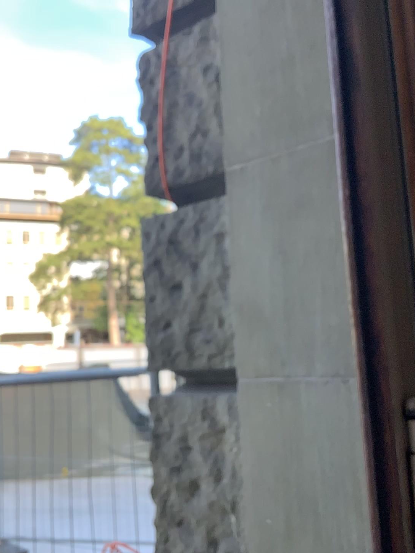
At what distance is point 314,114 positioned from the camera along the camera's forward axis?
4.50ft

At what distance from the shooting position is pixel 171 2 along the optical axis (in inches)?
70.8

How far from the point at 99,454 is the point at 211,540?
0.79 meters

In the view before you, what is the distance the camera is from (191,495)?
63.8 inches

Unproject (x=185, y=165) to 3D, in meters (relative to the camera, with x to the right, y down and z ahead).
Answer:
(-0.06, -0.31, 1.71)

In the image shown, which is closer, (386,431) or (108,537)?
(386,431)

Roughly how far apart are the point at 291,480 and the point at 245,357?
283 mm

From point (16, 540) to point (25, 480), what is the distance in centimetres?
22

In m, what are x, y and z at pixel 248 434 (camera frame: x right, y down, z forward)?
(0.10, 0.37, 1.45)

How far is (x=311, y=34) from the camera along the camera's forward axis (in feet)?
4.58

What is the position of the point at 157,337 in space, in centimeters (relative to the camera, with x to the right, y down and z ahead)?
(-14, 17, 173)

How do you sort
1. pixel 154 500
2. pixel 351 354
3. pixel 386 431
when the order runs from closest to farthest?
pixel 386 431 → pixel 351 354 → pixel 154 500

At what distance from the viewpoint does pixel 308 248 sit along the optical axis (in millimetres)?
1349

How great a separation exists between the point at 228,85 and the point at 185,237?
411mm

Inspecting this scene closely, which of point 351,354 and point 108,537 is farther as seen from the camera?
point 108,537

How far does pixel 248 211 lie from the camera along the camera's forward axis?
147cm

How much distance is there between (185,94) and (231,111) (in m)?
0.26

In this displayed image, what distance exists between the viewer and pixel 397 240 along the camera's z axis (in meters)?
1.07

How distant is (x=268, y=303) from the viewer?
4.59ft

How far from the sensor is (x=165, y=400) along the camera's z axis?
67.5 inches

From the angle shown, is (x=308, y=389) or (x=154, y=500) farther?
(x=154, y=500)

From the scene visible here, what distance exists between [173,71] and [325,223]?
2.41 feet

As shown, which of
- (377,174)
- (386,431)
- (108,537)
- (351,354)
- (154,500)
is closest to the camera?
(386,431)
